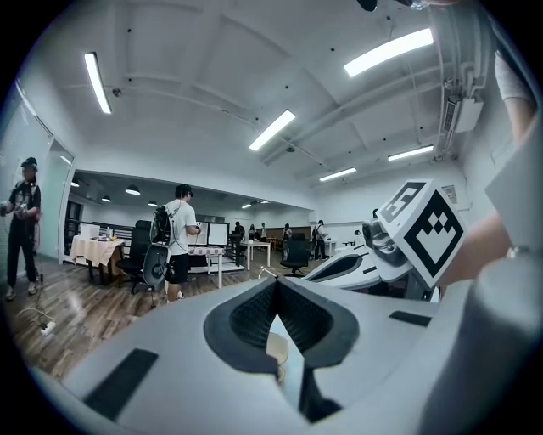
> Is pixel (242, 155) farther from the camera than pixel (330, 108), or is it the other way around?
Pixel (242, 155).
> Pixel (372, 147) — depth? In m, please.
2.8 m.
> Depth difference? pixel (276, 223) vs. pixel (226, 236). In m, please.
3.5 m.
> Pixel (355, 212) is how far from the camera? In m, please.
4.2 m.
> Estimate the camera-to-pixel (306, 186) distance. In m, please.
5.4 m.
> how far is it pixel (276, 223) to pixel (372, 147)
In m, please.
4.6 m.
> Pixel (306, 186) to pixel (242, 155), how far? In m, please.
3.0 m.
